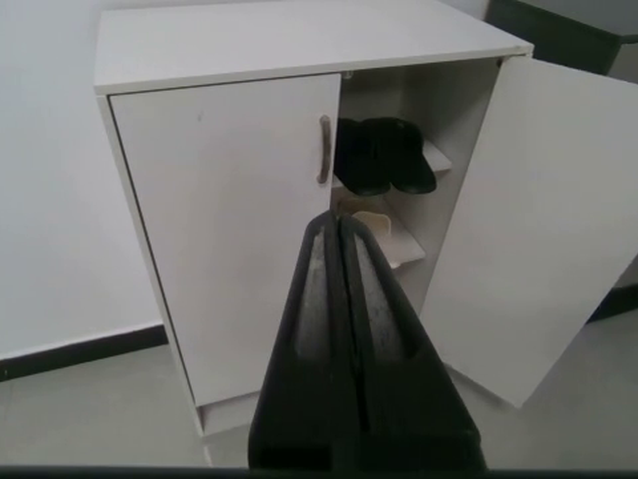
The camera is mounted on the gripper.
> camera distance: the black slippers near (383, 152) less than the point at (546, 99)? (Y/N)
N
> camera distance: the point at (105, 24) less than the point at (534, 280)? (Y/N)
Y
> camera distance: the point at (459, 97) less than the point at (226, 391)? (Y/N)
Y
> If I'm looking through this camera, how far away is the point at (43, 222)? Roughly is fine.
approx. 0.77 meters
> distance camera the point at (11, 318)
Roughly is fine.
approx. 0.88 meters
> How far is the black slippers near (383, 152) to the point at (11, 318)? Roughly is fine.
approx. 0.83 meters
